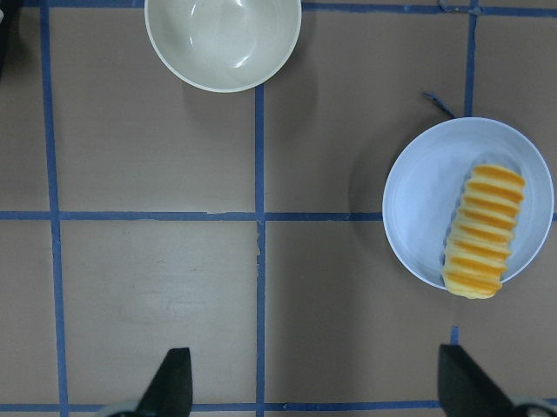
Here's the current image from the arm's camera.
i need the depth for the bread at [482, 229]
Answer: about 17.2 in
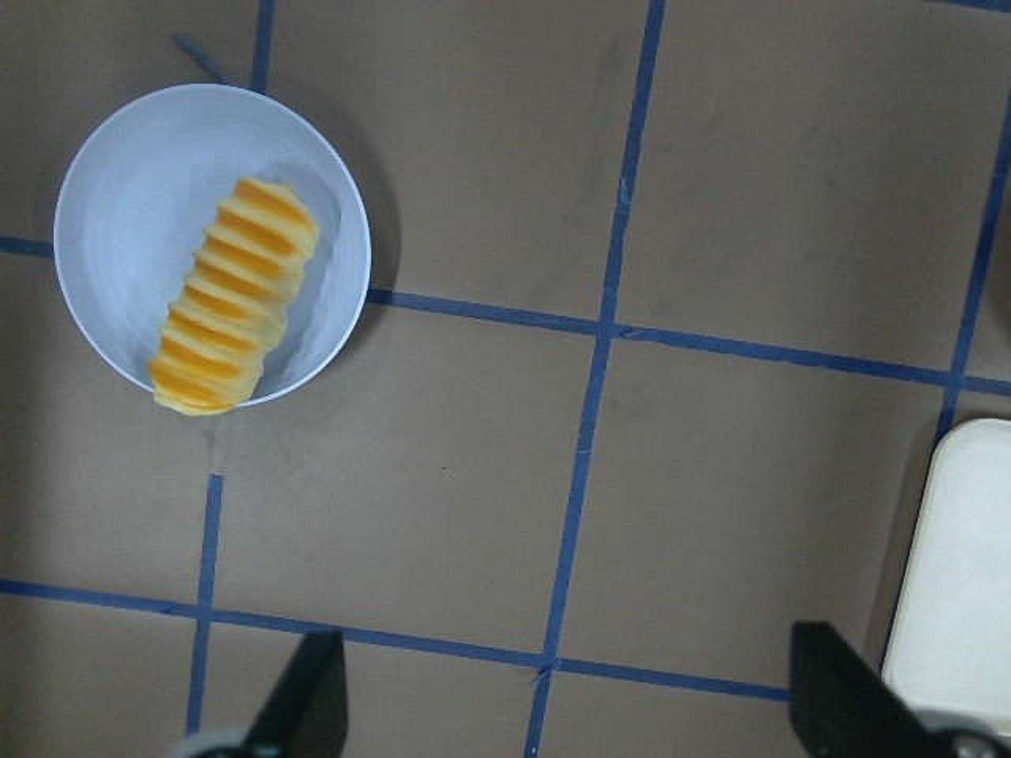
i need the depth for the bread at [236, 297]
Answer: about 17.2 in
